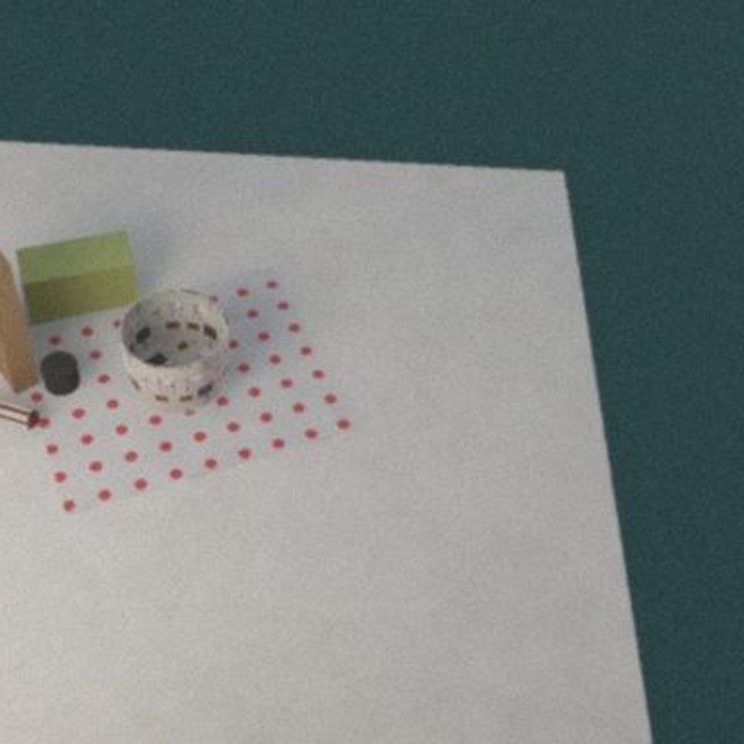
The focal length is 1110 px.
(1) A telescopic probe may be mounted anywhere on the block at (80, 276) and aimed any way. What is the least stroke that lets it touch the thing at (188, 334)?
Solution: 2.5 inches
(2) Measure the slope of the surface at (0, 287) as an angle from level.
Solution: 90°
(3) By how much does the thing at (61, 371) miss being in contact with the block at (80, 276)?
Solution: 2.9 inches
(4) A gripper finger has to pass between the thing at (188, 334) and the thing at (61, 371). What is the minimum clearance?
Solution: 2.0 inches
